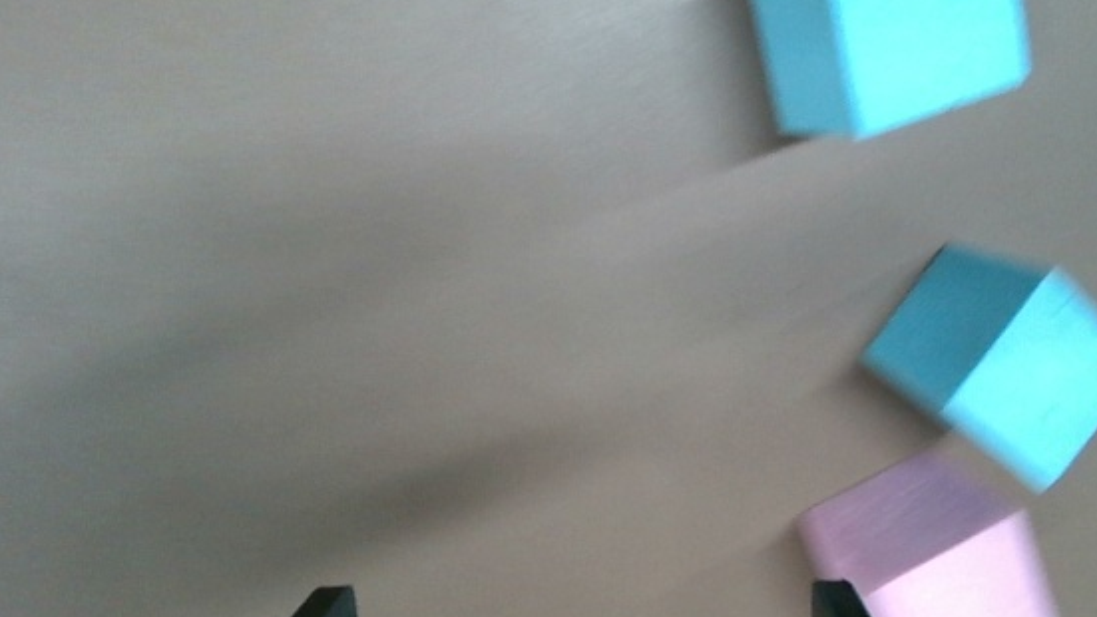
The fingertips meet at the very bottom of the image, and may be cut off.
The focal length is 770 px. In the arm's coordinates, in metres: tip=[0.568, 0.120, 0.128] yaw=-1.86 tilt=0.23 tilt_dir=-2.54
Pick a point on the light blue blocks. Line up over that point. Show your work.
Light blue blocks: pixel (896, 8)
Where the gripper would land: (540, 377)
Gap right in the image ≈ 0.105 m
Gap up in the image ≈ 0.125 m
Image right, in the arm's axes = (cos(yaw), sin(yaw)) = (cos(-1.86), sin(-1.86)) = (-0.285, -0.958)
Image up, in the arm's axes = (-sin(yaw), cos(yaw)) = (0.958, -0.285)
Move = gap right × image right + gap up × image up = 0.105 × (-0.285, -0.958) + 0.125 × (0.958, -0.285) = (0.090, -0.136) m
New position = tip + move = (0.568, 0.120) + (0.090, -0.136) = (0.658, -0.016) m
Length of the move = √(0.090² + (-0.136)²) = 0.163 m
Lined up before the move (within 0.02 m)? 0.163 ≥ 0.02, so no
